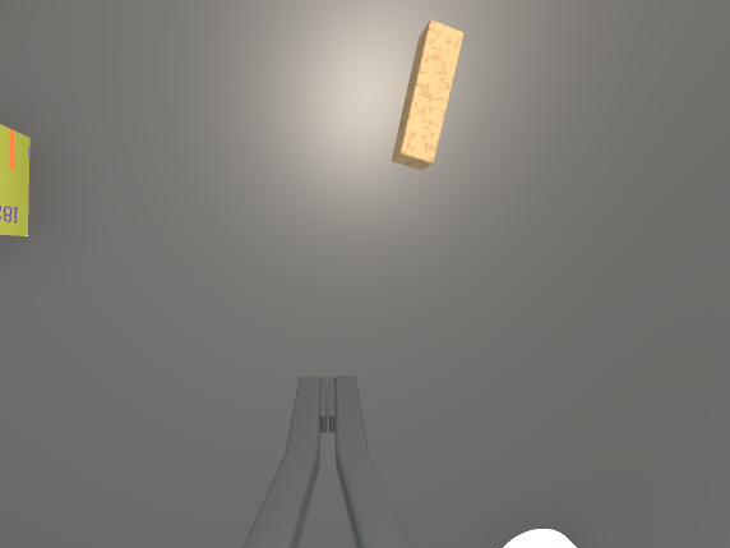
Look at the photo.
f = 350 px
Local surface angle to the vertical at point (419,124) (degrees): 90
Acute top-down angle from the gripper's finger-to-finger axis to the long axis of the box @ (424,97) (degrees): 77
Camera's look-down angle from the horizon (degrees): 76
